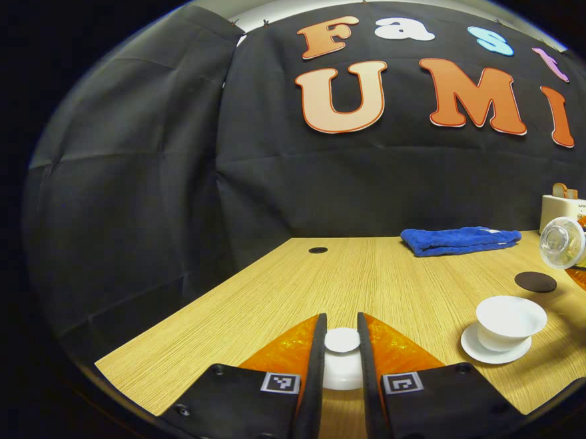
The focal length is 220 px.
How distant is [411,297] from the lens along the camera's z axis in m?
0.281

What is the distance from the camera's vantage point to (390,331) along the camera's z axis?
0.334 feet

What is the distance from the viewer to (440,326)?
0.623ft

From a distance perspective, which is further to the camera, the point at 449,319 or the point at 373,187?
the point at 373,187

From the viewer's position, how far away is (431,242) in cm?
43.5

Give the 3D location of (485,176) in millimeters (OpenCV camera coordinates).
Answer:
(568, -162, 437)

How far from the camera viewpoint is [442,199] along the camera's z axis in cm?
52.5

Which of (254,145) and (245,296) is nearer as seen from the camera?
(245,296)

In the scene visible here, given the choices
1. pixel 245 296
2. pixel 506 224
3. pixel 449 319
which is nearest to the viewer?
pixel 449 319

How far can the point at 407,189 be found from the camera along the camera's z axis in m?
0.564

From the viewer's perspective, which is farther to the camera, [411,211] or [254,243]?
[254,243]

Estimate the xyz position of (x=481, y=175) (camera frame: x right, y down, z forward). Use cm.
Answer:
(55.6, -16.3, 44.2)

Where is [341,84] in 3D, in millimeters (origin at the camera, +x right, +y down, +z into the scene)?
(125, -492, 538)

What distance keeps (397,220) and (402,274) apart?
11.21 inches

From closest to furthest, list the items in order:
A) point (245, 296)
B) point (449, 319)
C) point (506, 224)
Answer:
point (449, 319) < point (245, 296) < point (506, 224)

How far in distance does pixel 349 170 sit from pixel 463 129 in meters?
0.395

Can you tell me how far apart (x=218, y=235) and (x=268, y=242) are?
0.180m

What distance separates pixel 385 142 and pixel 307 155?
0.797 feet

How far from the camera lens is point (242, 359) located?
0.186 metres

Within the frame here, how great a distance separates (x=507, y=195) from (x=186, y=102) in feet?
3.492

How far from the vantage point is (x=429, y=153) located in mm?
503

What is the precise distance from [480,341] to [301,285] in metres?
0.322

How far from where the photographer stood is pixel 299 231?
2.397 ft
